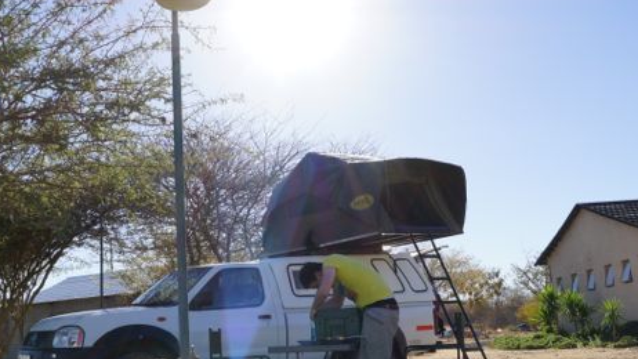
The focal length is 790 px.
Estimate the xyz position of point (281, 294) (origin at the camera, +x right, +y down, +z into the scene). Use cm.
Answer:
(-50, 151, 1026)

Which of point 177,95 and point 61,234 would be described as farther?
point 61,234

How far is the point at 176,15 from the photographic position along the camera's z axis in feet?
23.5

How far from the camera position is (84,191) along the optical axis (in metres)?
9.17

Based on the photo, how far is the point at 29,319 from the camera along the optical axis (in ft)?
106

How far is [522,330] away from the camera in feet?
110

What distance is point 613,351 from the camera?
1870 centimetres

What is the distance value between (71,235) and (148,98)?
682 centimetres

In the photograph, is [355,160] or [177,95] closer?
[177,95]

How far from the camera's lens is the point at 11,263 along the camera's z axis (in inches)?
562

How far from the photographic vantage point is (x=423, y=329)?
35.8ft

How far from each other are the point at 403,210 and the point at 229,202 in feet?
27.0

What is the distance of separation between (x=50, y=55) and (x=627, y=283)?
69.0 feet

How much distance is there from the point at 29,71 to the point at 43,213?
8.78 feet

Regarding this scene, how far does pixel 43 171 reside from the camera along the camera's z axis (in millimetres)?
8153

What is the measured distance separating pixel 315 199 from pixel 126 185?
2.45m

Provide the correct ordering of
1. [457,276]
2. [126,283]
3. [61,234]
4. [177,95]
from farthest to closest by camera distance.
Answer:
[457,276]
[126,283]
[61,234]
[177,95]

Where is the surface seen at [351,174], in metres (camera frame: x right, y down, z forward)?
(0.39, -0.06, 9.53)

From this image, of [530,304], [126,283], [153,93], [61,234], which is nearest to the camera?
[153,93]

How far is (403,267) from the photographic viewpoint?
1134cm

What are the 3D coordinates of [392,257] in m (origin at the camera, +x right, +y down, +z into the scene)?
(1.05, 1.11, 11.26)

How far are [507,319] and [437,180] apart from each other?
3537 cm

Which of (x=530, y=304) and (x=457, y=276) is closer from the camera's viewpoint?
(x=530, y=304)
